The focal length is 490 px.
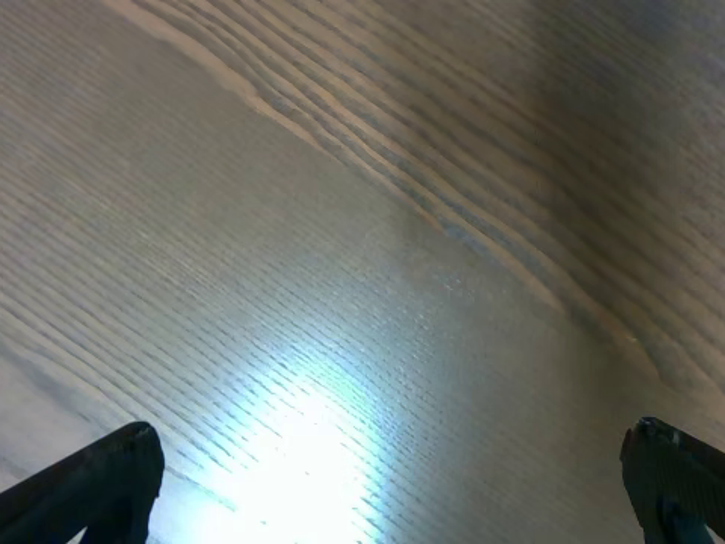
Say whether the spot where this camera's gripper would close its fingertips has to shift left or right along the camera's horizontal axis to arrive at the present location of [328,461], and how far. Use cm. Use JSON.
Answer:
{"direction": "left", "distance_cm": 2.3}

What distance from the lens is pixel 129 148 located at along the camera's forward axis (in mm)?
272

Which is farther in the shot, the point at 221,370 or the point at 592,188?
the point at 221,370

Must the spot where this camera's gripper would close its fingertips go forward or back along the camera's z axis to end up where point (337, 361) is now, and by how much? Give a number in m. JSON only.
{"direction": "forward", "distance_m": 0.172}

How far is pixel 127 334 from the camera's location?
0.906 feet

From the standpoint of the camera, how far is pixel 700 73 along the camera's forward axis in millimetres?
246

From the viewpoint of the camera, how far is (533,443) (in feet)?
0.85

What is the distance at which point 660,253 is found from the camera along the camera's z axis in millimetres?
250

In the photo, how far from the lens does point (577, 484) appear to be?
25.8 centimetres

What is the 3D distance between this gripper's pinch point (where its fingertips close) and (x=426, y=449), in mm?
183

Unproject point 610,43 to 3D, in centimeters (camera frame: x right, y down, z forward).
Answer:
(13.1, -12.1, 24.9)

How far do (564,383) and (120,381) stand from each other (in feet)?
0.80

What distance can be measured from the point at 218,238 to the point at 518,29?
0.19 m

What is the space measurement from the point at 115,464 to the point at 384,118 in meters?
0.22

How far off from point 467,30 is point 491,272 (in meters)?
0.13

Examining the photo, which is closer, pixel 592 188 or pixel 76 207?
pixel 592 188

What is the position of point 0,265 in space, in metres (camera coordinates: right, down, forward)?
(-0.199, -0.004, 0.281)

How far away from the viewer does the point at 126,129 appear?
272mm

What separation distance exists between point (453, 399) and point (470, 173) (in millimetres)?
122

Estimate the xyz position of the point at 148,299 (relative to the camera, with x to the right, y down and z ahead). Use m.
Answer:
(-0.116, 0.015, 0.274)

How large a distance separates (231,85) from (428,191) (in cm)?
11.9

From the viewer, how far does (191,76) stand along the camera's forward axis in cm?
26.8

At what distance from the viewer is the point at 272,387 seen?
27.0cm

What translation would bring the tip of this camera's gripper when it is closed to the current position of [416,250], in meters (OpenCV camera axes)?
(0.024, -0.045, 0.166)
